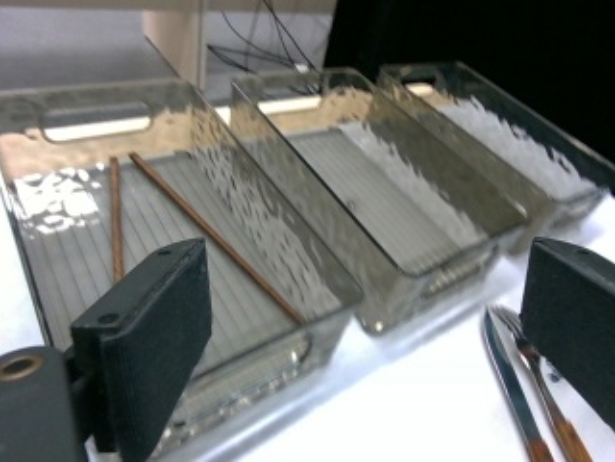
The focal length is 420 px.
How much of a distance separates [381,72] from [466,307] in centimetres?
29.1

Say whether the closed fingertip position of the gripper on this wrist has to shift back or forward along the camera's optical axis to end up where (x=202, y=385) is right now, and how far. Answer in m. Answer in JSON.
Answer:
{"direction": "forward", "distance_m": 0.086}

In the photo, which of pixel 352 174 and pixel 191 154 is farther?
pixel 352 174

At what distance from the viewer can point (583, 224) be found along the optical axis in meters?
0.482

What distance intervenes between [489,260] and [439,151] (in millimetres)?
118

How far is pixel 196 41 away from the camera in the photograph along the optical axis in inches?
64.35

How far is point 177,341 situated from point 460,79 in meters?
0.587

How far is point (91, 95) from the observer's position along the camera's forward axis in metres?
0.336

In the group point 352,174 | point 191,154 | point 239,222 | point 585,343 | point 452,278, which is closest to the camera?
point 585,343

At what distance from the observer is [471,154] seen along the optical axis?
41.4 cm

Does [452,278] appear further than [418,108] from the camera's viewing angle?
No

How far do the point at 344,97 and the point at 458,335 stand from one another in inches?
11.67

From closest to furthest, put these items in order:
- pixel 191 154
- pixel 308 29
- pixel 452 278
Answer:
pixel 452 278 → pixel 191 154 → pixel 308 29

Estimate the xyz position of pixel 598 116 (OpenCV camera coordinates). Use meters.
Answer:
(0.713, -0.281, 0.971)

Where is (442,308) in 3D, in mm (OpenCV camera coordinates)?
(115, 66, 348)

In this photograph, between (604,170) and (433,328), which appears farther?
(604,170)

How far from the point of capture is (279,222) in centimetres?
30.6

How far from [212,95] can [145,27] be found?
0.565 meters

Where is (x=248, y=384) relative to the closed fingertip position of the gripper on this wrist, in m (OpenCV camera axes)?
(-0.050, 0.079, 0.125)

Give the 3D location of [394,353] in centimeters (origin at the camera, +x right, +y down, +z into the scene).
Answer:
(6.6, 9.1, 30.8)

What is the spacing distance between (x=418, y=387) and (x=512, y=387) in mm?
75

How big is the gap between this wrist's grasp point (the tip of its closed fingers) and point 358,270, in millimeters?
191

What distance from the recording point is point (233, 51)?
6.717 feet

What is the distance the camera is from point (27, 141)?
1.109 ft

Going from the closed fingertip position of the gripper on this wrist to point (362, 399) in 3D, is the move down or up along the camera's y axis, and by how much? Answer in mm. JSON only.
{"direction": "down", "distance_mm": 106}

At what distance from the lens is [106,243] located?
1.070 ft

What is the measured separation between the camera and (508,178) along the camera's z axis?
1.270 feet
